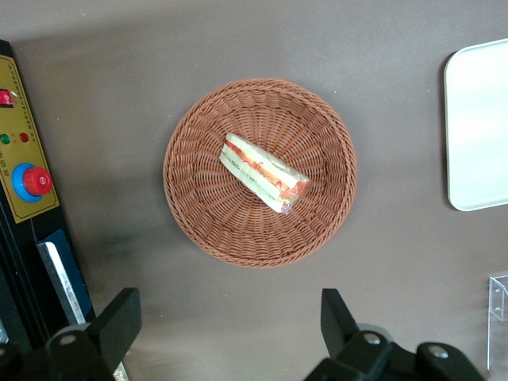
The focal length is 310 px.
Is the basket at [258, 234] too wide to fit in a gripper that opens to 50 cm? Return JSON.
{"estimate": false}
left or right: which way does the control box at [28, 167] go to reach the tray at [477, 127]? Return JSON.
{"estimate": "right"}
Tell me whether the control box at [28, 167] is left or right of the basket at [258, 234] in the image. Return JSON.
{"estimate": "left"}
In image coordinates, must the control box at [28, 167] move up or down to reach the basket at [258, 234]? Return JSON.
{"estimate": "down"}
